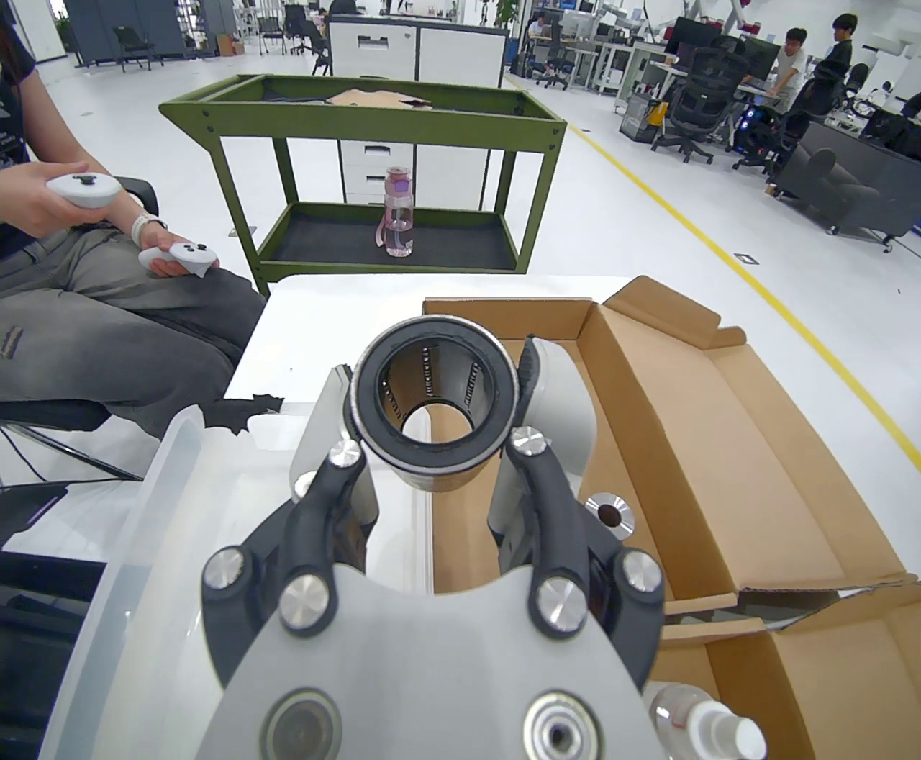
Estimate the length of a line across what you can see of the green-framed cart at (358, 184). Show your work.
Actual span: about 66.0 cm
Edges: (220, 184), (550, 184)
Span in the image = 550 - 220 = 330 px
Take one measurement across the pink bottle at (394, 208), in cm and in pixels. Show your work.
Actual span: about 22.1 cm
Edges: (394, 167), (394, 256)
Span in the image = 256 - 167 = 89 px
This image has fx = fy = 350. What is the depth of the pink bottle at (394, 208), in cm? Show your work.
Depth = focal length * actual span / span in the image = 350 * 22.1 / 89 = 86.9 cm
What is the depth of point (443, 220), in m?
1.058
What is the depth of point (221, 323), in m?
0.615
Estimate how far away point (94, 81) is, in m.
3.730
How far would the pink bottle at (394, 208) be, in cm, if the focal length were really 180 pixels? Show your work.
Depth = focal length * actual span / span in the image = 180 * 22.1 / 89 = 44.7 cm
